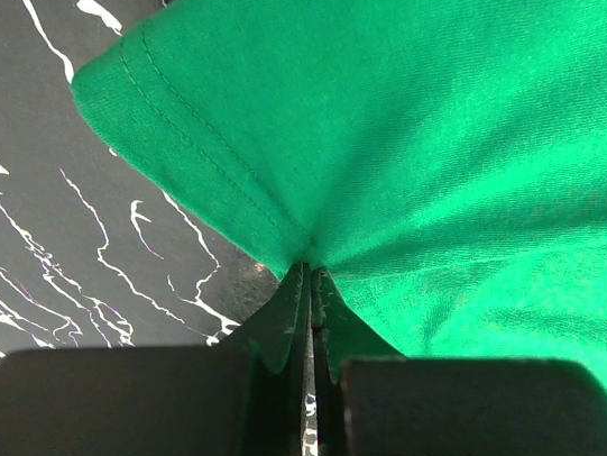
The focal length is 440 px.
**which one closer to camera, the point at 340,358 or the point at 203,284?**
The point at 340,358.

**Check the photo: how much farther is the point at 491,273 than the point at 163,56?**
33mm.

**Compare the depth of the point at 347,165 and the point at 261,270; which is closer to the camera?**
The point at 347,165.

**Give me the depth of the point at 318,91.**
112mm.

